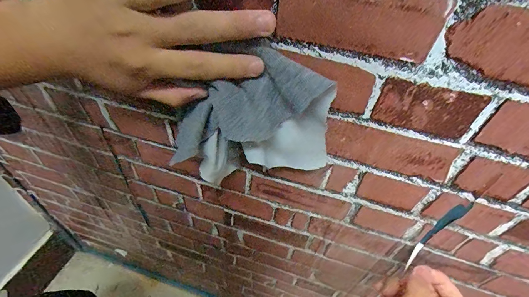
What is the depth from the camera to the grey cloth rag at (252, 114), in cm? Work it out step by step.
Edges: (177, 125), (326, 124)
Physical size parallel to the image plane ≈ 12.5 cm
Apparent size = √((326 − 177)² + (125 − 124)²) = 149 px
Focal length ≈ 270 px
Depth = focal length × physical size ÷ apparent size = 270 × 12.5 ÷ 149 = 22.7 cm
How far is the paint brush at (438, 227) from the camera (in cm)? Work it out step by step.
Edges: (403, 269), (473, 202)
Physical size parallel to the image plane ≈ 9.9 cm
Apparent size = √((473 − 403)² + (269 − 202)²) = 97 px
Depth = focal length × physical size ÷ apparent size = 270 × 9.9 ÷ 97 = 27.6 cm
